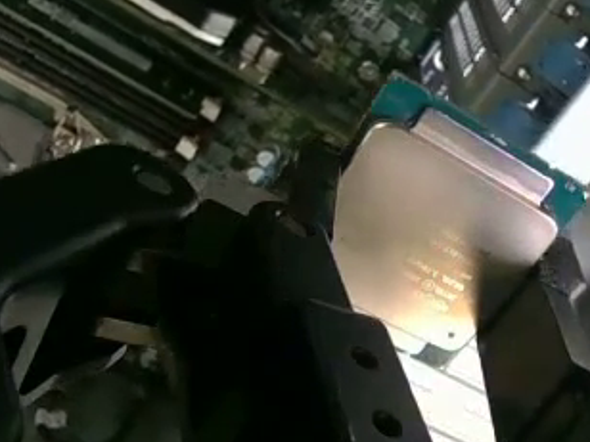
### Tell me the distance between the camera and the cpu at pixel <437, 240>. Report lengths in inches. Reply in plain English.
The camera is separated from the cpu at pixel <437, 240> by 5.7 inches.

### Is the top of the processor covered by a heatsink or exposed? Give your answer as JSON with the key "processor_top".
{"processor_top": "exposed"}

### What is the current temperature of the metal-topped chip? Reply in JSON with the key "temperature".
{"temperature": "can't tell from the photo"}

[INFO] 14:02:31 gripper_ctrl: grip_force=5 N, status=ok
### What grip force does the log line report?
5 N

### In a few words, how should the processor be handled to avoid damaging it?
Gently, by its edges only

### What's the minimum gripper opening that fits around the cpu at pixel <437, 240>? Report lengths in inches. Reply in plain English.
The cpu at pixel <437, 240> has a width of 1.7 inches.

